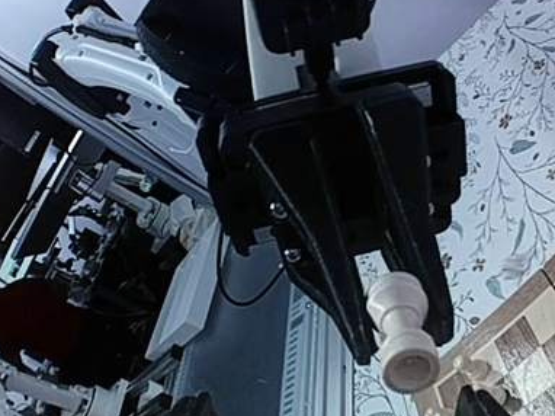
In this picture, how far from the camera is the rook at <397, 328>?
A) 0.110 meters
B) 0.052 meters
A)
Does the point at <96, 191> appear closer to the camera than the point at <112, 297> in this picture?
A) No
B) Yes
B)
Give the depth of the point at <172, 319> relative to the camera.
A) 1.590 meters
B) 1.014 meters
B)
